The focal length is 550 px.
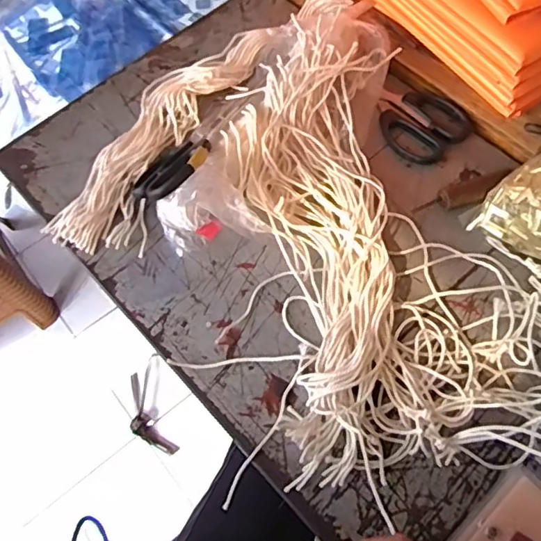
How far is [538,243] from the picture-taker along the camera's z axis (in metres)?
0.427

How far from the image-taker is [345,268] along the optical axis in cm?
44.5

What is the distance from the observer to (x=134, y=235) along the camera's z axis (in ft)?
1.580

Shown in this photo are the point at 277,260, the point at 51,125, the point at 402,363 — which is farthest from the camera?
the point at 51,125

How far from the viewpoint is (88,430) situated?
1.267 m

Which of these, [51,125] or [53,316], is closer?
[51,125]

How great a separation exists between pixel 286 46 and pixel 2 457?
1141 millimetres

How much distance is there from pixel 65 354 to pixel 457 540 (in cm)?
117.5

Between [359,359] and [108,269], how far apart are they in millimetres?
224

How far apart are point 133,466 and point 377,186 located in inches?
38.54

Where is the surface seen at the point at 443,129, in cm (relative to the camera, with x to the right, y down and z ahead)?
(16.0, -13.0, 51.2)

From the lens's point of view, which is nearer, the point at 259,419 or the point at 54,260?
the point at 259,419

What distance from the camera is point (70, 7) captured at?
1866 millimetres

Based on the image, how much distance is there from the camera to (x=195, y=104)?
0.536 m

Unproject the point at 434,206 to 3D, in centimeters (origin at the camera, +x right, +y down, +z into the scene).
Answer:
(14.2, -5.5, 48.1)

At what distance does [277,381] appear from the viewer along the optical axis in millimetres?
424

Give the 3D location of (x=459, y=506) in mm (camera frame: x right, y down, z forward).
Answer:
(131, 163, 382)

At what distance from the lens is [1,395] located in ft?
4.310

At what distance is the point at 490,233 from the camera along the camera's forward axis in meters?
0.463

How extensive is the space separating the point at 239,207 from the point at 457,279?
19.0 centimetres

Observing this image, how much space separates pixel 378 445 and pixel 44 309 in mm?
1146

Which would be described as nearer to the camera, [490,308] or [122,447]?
[490,308]

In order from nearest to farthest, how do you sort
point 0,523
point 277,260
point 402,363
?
point 402,363, point 277,260, point 0,523
